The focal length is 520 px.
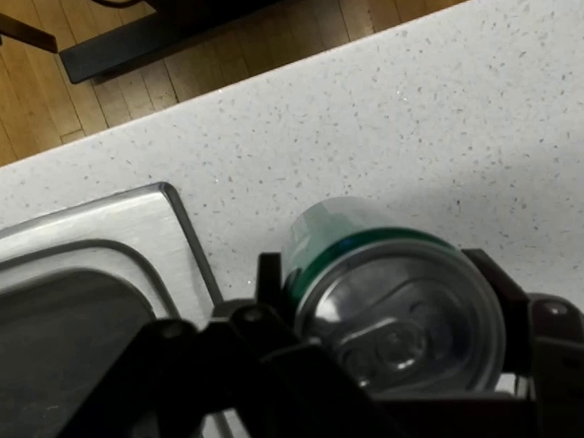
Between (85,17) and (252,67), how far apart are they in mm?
369

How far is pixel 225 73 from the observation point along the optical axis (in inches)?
42.90

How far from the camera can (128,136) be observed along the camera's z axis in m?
0.319

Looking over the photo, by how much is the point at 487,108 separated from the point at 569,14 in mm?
67

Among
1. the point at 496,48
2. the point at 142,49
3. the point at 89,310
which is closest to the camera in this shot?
the point at 496,48

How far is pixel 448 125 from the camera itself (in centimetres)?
31.8

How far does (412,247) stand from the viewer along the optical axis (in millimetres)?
139

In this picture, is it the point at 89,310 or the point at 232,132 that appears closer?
the point at 232,132

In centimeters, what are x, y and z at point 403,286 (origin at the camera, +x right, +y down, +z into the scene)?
(3.0, 1.8, 14.0)

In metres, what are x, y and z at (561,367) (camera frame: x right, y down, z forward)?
(0.050, 0.028, 0.098)

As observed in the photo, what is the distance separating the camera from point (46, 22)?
3.589 ft

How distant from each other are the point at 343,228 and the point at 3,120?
3.929 ft

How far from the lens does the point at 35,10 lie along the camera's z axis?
109.2cm

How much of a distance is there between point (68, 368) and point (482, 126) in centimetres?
37.7

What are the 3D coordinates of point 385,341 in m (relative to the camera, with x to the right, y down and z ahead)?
(0.025, 0.033, 0.140)

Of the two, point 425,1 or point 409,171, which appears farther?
point 425,1

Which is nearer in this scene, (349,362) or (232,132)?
(349,362)

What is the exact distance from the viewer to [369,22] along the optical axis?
3.477ft

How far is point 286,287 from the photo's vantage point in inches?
5.76

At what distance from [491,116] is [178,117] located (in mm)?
190

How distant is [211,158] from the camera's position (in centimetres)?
32.2

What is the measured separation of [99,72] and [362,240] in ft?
3.317

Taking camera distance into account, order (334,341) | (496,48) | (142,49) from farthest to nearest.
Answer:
(142,49), (496,48), (334,341)
